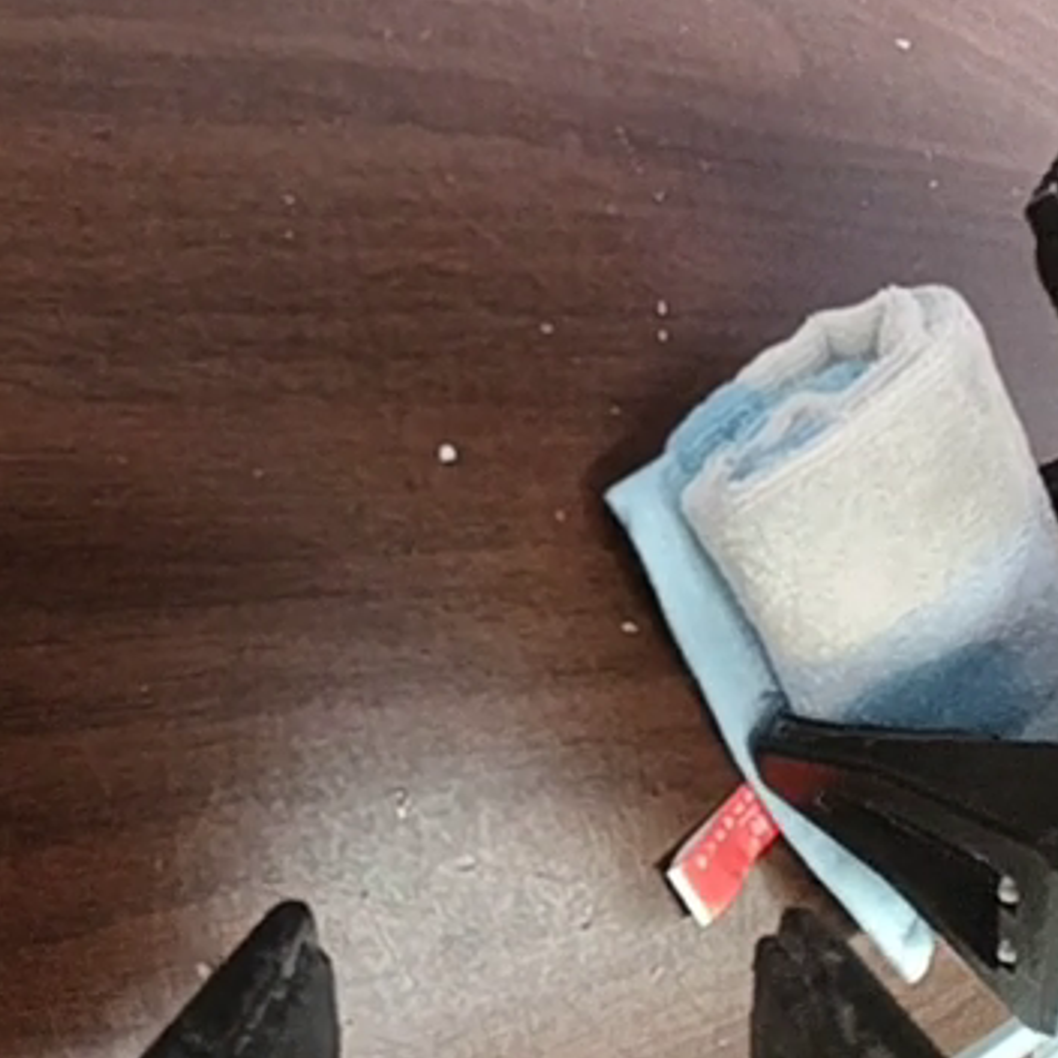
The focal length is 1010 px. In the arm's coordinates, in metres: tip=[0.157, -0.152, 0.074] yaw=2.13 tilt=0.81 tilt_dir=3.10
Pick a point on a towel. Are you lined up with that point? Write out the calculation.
Towel: pixel (846, 536)
Spot straight below the gripper: (323, 841)
Offset right in the picture ≈ 0.075 m
Offset up in the picture ≈ 0.050 m
Picture right, in the arm's axes = (cos(yaw), sin(yaw)) = (cos(2.13), sin(2.13)) = (-0.531, 0.848)
Picture up, in the arm's axes = (-sin(yaw), cos(yaw)) = (-0.848, -0.531)
Move = offset right × picture right + offset up × picture up = 0.075 × (-0.531, 0.848) + 0.050 × (-0.848, -0.531) = (-0.082, 0.037) m
Target = tip + move = (0.157, -0.152) + (-0.082, 0.037) = (0.075, -0.115) m
Distance to move = √((-0.082)² + 0.037²) = 0.090 m
Lined up (within 0.02 m)? 0.090 ≥ 0.02, so no
